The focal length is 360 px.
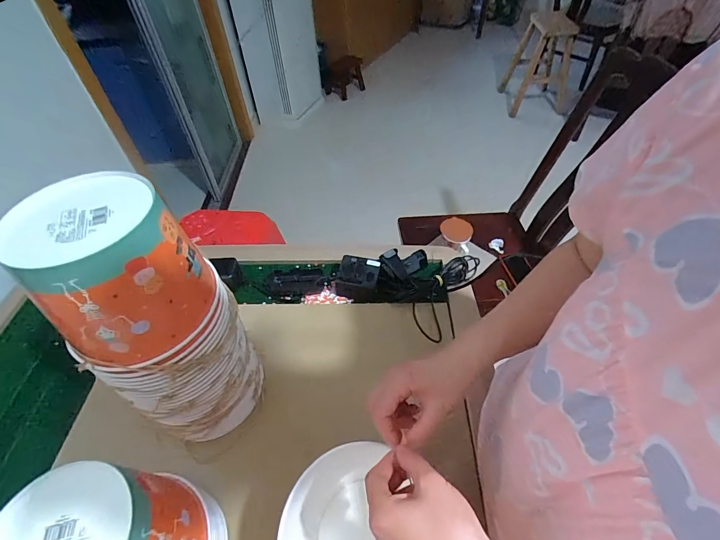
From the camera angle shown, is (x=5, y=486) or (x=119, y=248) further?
(x=5, y=486)

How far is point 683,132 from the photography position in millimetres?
229

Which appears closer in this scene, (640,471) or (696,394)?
(696,394)

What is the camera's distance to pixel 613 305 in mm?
257

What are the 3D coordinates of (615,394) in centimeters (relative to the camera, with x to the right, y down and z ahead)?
(16.3, 7.9, 24.0)

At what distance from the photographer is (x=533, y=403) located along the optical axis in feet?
1.027

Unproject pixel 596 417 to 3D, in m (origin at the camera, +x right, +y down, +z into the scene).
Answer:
(0.157, 0.098, 0.250)

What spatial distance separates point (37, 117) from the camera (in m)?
1.119

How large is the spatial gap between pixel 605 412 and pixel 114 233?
0.394 meters

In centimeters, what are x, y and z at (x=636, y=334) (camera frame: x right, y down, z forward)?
(17.2, 4.0, 23.4)

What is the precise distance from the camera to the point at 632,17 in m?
1.805

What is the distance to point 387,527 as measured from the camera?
10.50 inches

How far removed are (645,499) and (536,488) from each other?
3.81 inches

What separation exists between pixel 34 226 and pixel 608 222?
482mm

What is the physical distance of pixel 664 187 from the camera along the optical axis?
23.9 centimetres

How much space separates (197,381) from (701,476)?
1.406ft

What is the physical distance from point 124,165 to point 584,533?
1568 millimetres

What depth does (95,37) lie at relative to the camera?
1.970 m

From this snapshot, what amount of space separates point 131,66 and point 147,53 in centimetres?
23.3

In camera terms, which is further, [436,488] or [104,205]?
[104,205]

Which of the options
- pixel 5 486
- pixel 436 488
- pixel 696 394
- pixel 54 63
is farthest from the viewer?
pixel 54 63

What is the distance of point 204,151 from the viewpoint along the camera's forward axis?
2081 mm

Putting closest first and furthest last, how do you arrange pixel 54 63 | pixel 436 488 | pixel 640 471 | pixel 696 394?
pixel 696 394, pixel 640 471, pixel 436 488, pixel 54 63
